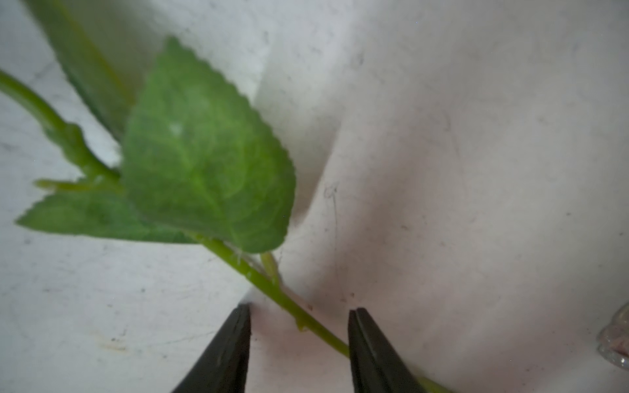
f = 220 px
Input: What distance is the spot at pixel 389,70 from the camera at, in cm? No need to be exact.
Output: 7 centimetres, roughly.
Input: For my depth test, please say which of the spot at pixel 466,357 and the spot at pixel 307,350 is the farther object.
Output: I'd go with the spot at pixel 466,357.
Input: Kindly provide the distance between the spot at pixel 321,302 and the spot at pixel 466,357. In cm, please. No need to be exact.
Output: About 12 centimetres.
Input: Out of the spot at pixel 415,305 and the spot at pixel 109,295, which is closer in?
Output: It looks like the spot at pixel 109,295 is nearer.
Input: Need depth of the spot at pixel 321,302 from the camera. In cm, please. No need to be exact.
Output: It's 11 centimetres away.
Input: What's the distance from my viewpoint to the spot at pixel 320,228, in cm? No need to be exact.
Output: 9 centimetres.
